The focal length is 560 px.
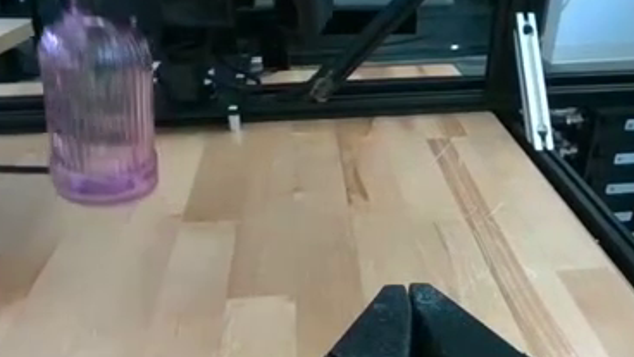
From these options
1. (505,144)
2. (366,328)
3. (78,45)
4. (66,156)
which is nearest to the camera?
(366,328)

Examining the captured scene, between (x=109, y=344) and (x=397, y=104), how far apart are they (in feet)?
1.397

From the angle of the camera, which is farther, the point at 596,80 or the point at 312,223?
the point at 596,80

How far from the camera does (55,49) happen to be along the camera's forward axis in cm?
31.5

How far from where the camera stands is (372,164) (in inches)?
21.68

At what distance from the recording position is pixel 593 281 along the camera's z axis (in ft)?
1.260

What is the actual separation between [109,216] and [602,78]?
58.9cm

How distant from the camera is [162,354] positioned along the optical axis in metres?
0.338

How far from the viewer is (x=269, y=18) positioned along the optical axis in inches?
13.68

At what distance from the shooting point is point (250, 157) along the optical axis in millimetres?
575

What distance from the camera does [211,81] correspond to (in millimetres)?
653

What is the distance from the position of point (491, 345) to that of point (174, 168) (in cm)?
51.4

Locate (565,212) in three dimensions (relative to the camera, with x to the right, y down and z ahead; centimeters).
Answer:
(21.1, 2.9, 46.3)

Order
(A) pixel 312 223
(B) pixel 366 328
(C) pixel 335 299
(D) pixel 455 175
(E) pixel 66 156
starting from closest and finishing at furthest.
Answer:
(B) pixel 366 328, (E) pixel 66 156, (C) pixel 335 299, (A) pixel 312 223, (D) pixel 455 175

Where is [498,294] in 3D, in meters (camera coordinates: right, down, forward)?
(0.126, 0.080, 0.376)

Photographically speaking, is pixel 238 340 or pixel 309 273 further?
pixel 309 273

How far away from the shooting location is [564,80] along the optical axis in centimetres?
68.1

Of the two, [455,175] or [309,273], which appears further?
[455,175]

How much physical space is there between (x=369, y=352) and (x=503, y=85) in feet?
2.031

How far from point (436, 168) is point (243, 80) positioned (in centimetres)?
27.4

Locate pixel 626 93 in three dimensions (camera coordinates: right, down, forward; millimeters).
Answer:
(366, -100, 650)

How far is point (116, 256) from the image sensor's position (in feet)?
1.418

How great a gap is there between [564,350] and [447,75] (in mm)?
462
